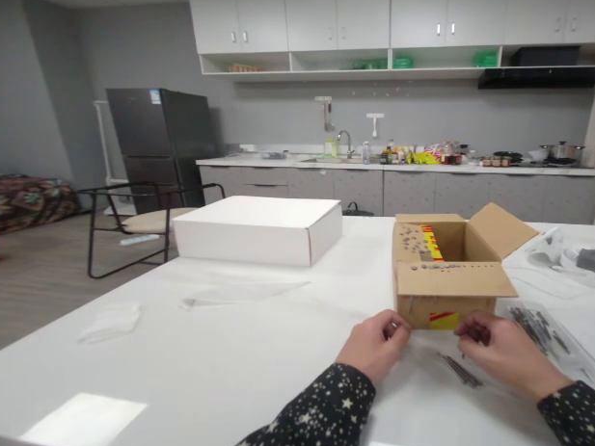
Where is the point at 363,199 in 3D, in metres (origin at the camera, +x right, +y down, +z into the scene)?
(0.524, -0.242, 2.452)

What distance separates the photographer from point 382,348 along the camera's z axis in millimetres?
402

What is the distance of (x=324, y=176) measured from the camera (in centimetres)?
247.6

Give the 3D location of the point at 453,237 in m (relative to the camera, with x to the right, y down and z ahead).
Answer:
(0.321, 0.049, 0.593)

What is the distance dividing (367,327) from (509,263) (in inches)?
18.04

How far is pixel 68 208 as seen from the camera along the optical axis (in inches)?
187.34

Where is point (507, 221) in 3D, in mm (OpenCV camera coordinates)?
(327, 4, 418)

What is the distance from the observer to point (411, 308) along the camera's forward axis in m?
0.44

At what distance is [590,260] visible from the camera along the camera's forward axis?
1.659ft

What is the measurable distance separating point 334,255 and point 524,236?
0.48 m

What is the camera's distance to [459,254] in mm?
611

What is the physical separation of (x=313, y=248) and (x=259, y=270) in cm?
13.7

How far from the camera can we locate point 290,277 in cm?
72.2

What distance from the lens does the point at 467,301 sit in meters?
0.44

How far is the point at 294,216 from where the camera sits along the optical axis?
0.76m
